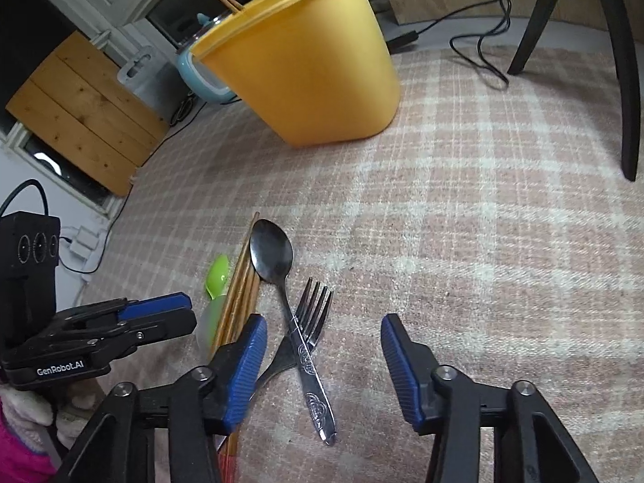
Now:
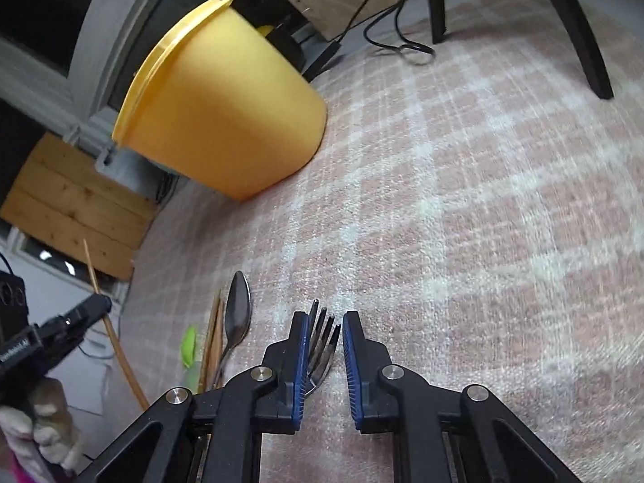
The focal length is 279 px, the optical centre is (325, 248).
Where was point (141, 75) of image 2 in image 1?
[265, 2]
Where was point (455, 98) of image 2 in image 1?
[520, 131]
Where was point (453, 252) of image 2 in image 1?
[501, 248]
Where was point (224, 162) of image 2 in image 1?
[302, 108]
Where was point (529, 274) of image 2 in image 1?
[550, 280]
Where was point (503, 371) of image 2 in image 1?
[523, 340]
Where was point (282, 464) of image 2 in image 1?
[317, 401]
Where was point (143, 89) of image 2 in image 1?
[262, 16]
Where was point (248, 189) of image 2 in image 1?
[309, 139]
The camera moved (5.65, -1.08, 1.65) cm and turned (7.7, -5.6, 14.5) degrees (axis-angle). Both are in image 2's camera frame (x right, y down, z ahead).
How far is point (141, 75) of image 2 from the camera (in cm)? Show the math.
Match in image 1: (265, 2)
Lens distortion: too large to triangulate
Depth by eye ≈ 11.5 cm
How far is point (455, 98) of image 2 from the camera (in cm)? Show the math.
Match in image 1: (520, 131)
Lens distortion: too large to triangulate
Depth by eye ≈ 13.7 cm
